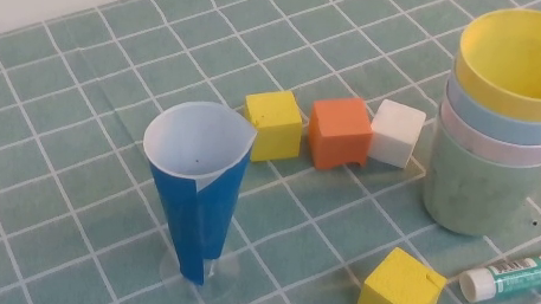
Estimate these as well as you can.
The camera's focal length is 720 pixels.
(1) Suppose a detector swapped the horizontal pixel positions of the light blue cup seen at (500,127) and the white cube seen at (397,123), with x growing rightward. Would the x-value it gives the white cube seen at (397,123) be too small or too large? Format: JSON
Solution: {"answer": "too large"}
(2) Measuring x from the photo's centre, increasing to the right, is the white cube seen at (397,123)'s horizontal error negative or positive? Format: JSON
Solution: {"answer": "positive"}
